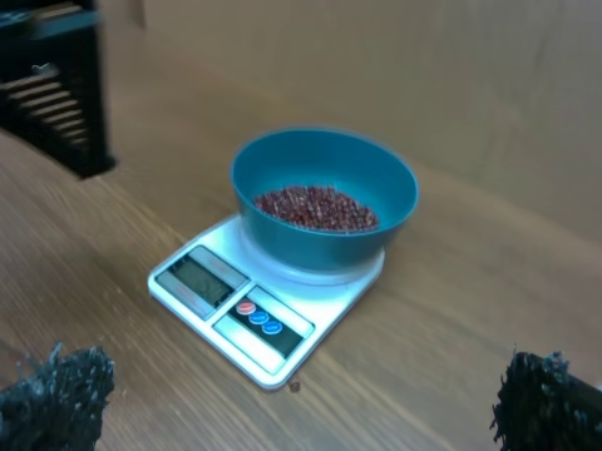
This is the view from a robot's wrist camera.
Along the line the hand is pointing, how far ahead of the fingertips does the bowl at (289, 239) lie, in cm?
Still 20.9 centimetres.
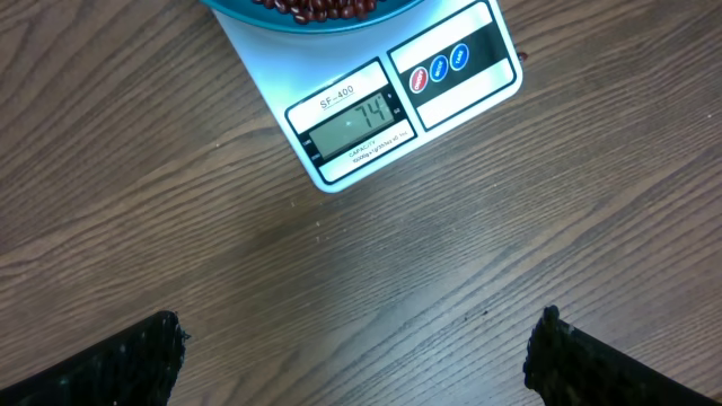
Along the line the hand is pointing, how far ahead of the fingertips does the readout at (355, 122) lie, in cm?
Still 16.2 centimetres.
